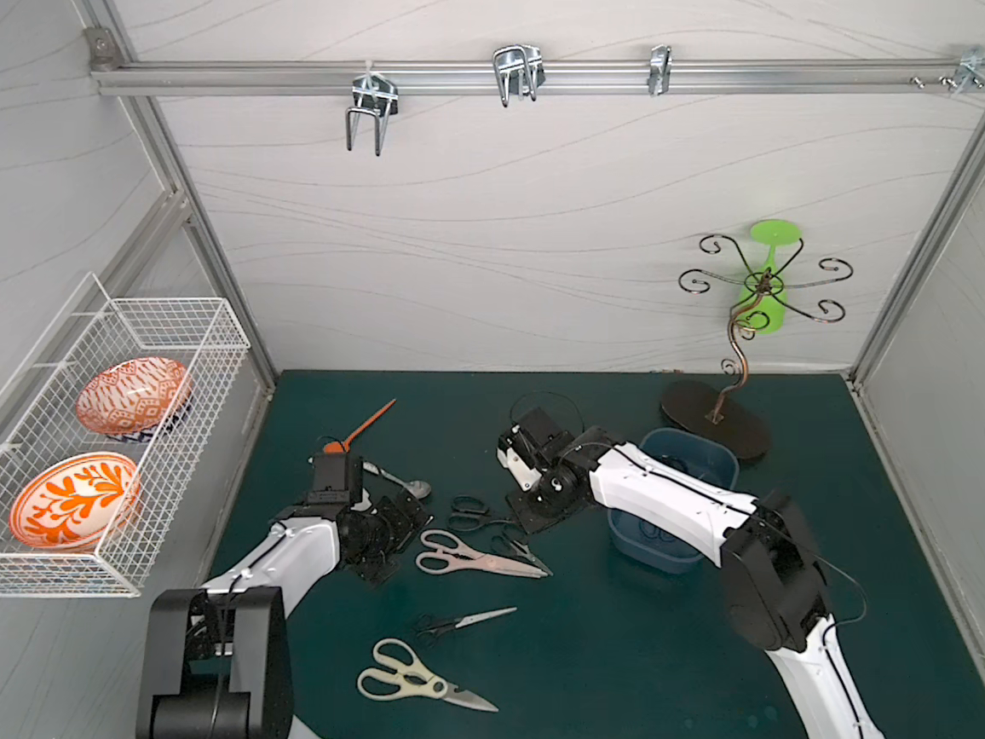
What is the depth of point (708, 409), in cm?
114.6
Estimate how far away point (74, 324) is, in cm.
73.7
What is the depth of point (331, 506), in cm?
70.1
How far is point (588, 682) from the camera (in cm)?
85.5
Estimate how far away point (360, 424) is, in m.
1.151
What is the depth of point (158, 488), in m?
0.633
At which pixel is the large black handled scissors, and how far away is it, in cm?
(475, 515), 102.9 cm
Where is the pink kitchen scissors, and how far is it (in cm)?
(442, 552), 98.4 cm
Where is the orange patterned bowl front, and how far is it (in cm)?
(76, 501), 64.6 cm
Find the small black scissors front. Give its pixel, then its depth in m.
(429, 629), 0.905 m
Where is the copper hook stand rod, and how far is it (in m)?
(763, 287), 0.916 m
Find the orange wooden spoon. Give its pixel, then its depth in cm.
(372, 419), 116.2 cm
